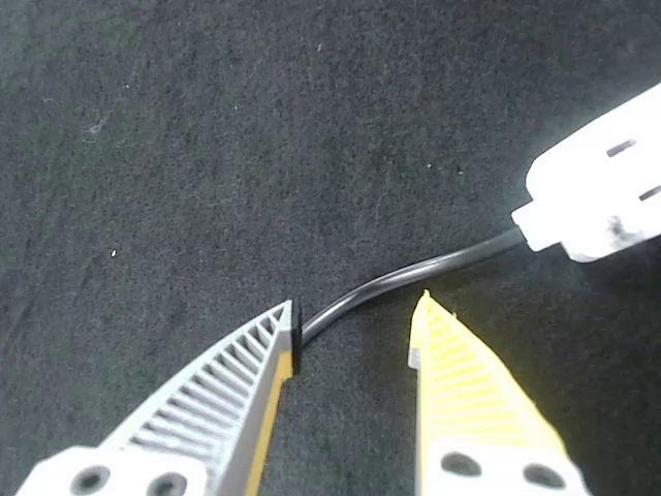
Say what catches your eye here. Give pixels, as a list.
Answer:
- white socket (599, 197)
- black cable (413, 273)

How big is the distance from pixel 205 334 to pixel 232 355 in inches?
1.35

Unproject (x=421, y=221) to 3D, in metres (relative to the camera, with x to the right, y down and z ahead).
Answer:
(0.022, -0.006, 0.110)

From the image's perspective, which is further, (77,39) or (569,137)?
(77,39)

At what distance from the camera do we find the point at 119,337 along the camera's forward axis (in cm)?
13.5

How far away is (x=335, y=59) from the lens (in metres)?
0.122

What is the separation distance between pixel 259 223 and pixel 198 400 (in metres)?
0.054

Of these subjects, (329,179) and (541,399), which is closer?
(541,399)

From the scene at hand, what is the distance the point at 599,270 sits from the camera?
98mm

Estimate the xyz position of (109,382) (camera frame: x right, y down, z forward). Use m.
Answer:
(-0.063, 0.039, 0.134)

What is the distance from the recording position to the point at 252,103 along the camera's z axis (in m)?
0.129

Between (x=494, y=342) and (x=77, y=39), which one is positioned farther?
(x=77, y=39)

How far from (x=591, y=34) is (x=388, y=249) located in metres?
0.065

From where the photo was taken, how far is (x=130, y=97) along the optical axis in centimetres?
14.3

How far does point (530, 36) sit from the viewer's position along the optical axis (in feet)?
0.352

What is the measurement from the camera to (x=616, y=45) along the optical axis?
0.101 metres

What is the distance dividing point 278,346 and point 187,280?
4.4cm

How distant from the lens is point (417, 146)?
0.113 m
